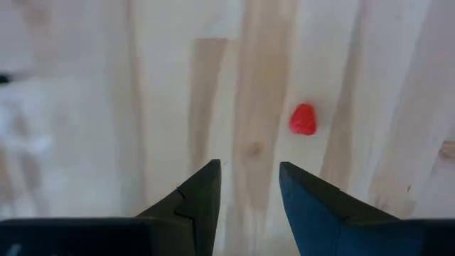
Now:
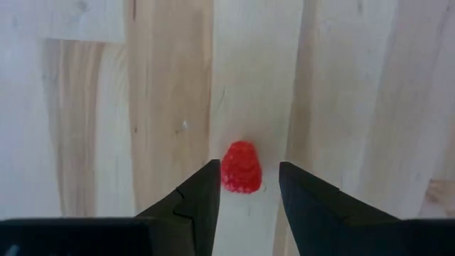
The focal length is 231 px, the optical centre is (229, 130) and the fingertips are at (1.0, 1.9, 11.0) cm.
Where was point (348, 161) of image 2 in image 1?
[378, 124]
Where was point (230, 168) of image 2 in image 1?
[297, 119]
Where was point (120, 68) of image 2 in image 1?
[234, 57]
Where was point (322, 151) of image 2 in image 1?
[359, 116]
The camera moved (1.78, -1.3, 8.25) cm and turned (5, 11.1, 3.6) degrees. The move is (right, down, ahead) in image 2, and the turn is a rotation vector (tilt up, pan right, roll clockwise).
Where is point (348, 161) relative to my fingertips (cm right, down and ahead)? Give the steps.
In image 1: (378, 124)
Lens distortion: small
Without the rotation = (378, 124) rotated by (-5, -11.1, -3.6) degrees = (321, 137)
Parallax in x = 321 - 348 = -27 px
Pixels from centre = 321 - 229 = 92 px
Depth = (focal length · move right - pixels from centre · move ahead) / parallax = (231 · 1.78 - 92 · 8.25) / (-27) = (411.18 - 759) / (-27) = -347.82 / (-27) = 12.9 cm
Right of the camera = (x - centre x) · depth / focal length = (348 - 229) · 12.9 / 231 = 6.6 cm
Down from the camera = (y - centre y) · depth / focal length = (161 - 130) · 12.9 / 231 = 1.7 cm
Offset = (right, down, depth) - fingertips = (6.6, 1.7, 12.9) - (1.0, 1.9, 11.0) = (5.6, -0.2, 1.9) cm
Would closing now pinch that exact spot? no
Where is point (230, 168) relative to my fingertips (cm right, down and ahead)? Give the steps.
In image 1: (297, 119)
Lens distortion: small
Without the rotation = (297, 119) rotated by (-5, -11.1, -3.6) degrees = (250, 137)
Parallax in y = 137 - 168 = -31 px
Pixels from centre = 137 - 130 = 7 px
Depth = (focal length · move down - pixels from centre · move ahead) / parallax = (231 · (-1.3) - 7 · 8.25) / (-31) = (-300.3 - 57.75) / (-31) = -358.05 / (-31) = 11.6 cm
Right of the camera = (x - centre x) · depth / focal length = (230 - 229) · 11.6 / 231 = 0.1 cm
Down from the camera = (y - centre y) · depth / focal length = (168 - 130) · 11.6 / 231 = 1.9 cm
Offset = (right, down, depth) - fingertips = (0.1, 1.9, 11.6) - (1.0, 1.9, 11.0) = (-0.9, 0.0, 0.6) cm
Would closing now pinch that exact spot? maybe
